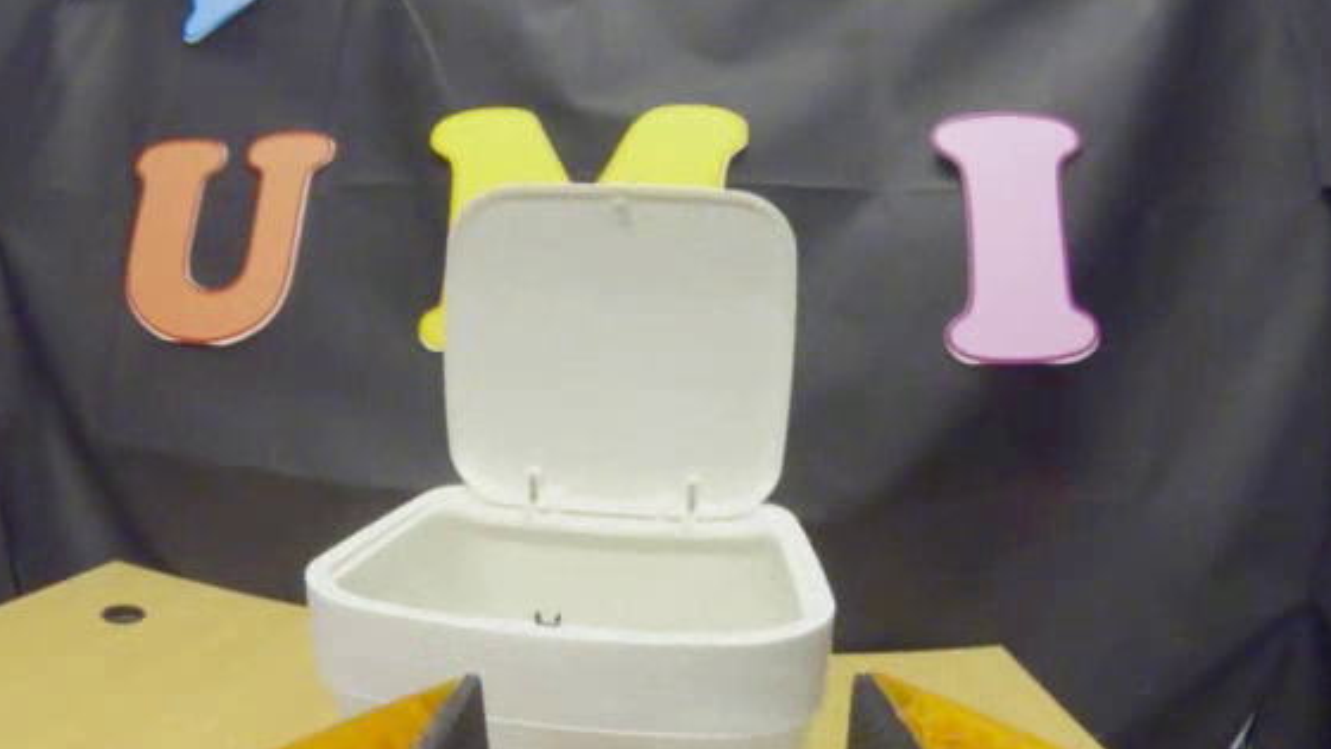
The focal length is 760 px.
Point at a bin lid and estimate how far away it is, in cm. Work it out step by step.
Position in the image: (616, 281)
Endpoints: (445, 343), (792, 357)
Apparent size = √((792 − 445)² + (357 − 343)²) = 347 px
Actual size ≈ 19.4 cm
Depth = focal length × actual size / apparent size = 760 × 19.4 / 347 = 42.5 cm
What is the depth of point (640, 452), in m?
0.425
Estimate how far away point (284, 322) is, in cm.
81.4
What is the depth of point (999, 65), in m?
0.748
